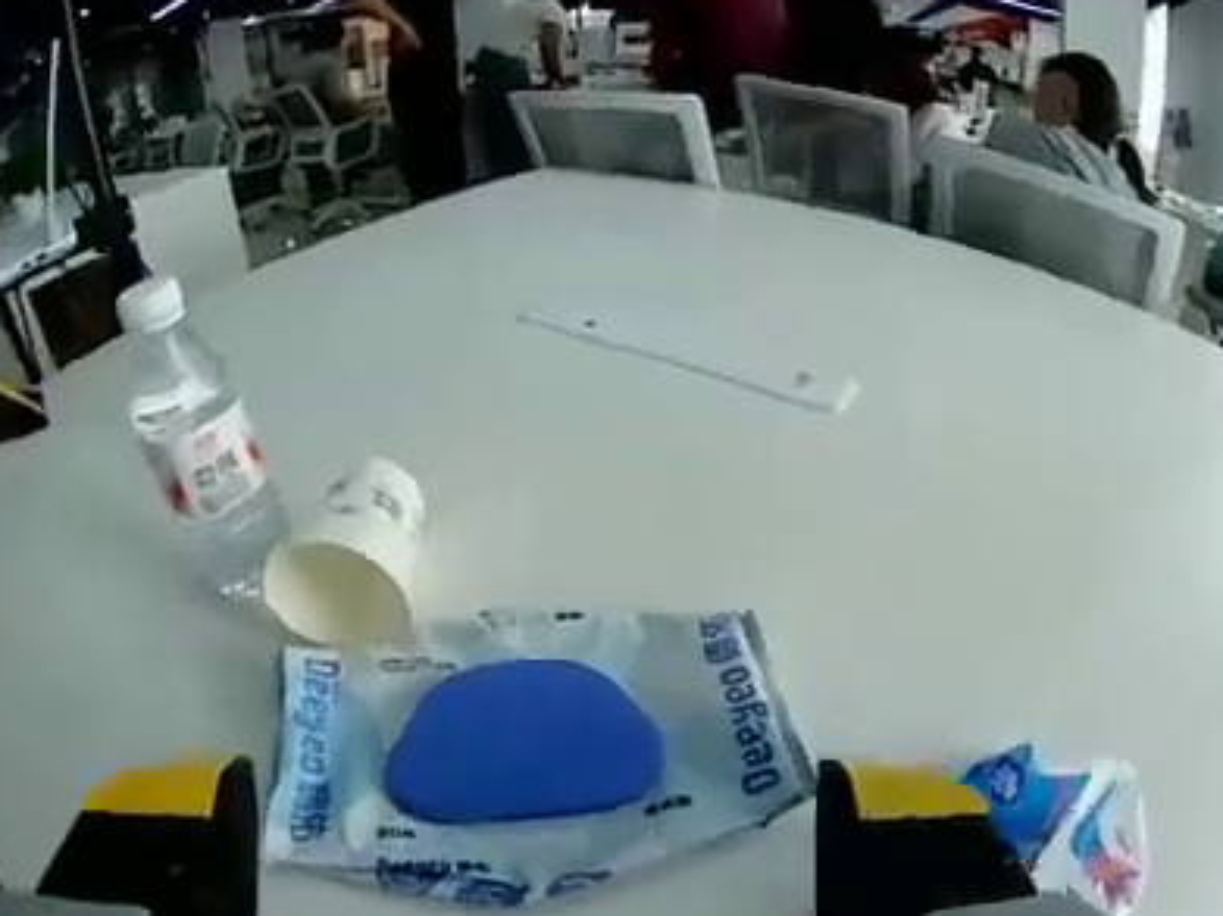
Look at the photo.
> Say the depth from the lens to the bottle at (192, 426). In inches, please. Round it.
11
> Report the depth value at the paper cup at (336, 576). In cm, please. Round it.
31
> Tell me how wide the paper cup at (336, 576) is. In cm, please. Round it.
6
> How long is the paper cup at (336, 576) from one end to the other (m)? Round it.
0.09
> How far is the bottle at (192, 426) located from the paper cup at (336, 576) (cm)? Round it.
10
